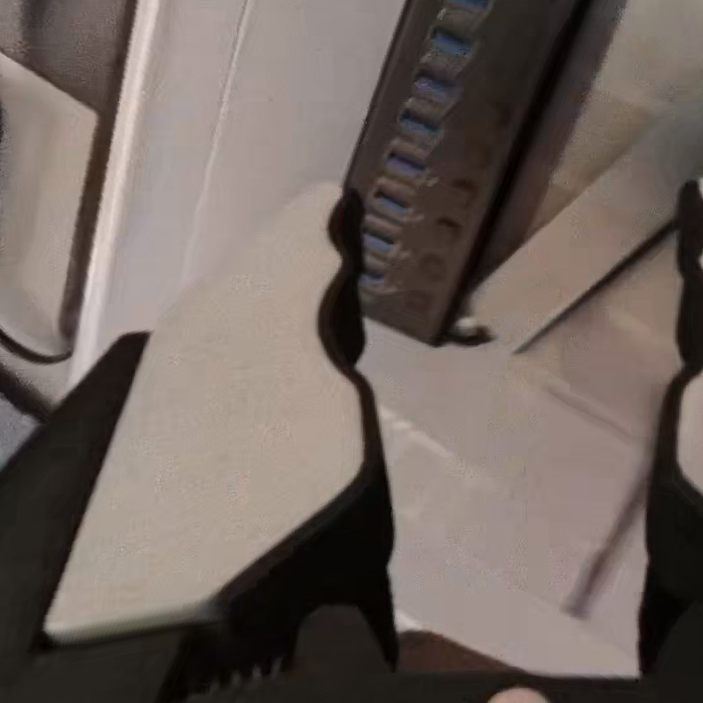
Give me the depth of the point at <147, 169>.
0.186 metres.
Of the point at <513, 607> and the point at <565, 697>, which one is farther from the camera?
The point at <513, 607>.
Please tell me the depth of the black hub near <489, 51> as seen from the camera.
0.192 metres.
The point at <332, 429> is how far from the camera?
0.082 metres.
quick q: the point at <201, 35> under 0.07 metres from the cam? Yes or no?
No.
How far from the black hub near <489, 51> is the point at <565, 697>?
0.180 metres.
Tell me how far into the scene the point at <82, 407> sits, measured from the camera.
0.091 metres.
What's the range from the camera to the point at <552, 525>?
0.275 metres.
